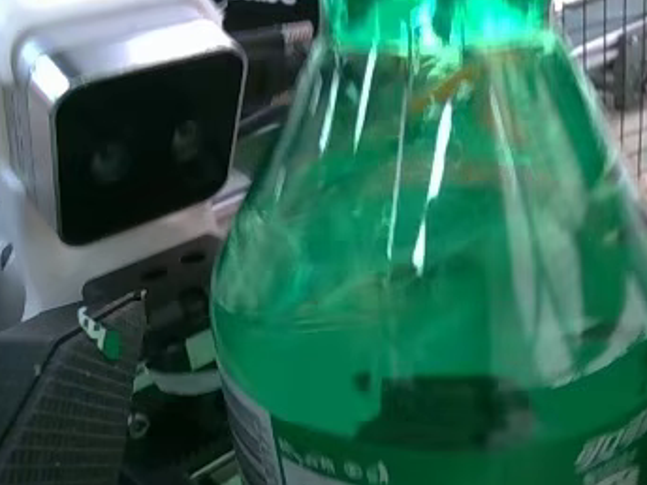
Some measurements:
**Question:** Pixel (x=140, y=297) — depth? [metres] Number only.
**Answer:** 0.091

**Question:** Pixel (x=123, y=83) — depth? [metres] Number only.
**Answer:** 0.127

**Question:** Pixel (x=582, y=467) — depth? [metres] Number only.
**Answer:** 0.075

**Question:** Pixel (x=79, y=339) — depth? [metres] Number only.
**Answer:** 0.077

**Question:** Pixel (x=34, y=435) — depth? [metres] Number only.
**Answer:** 0.065

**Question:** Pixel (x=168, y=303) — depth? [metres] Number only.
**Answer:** 0.143

